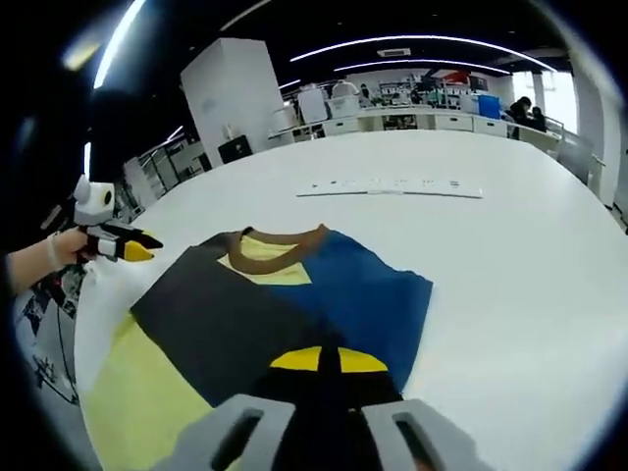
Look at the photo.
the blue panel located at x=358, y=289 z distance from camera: 15.2 cm.
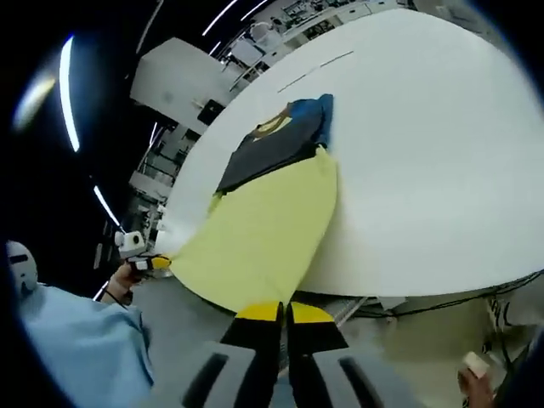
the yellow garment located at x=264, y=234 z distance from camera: 22.1 cm.
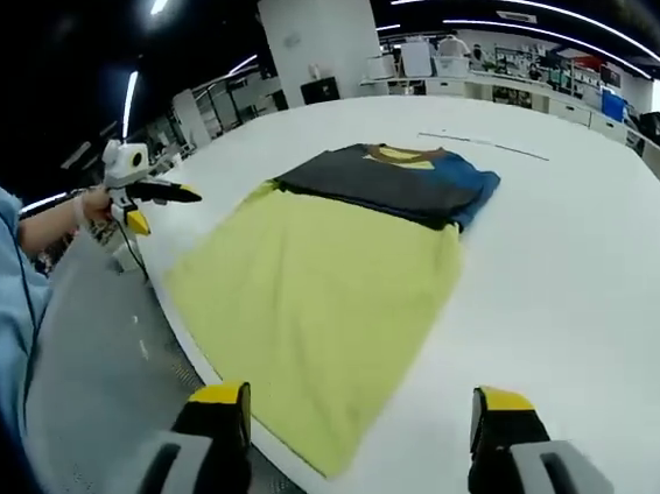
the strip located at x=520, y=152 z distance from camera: 33.8 cm.
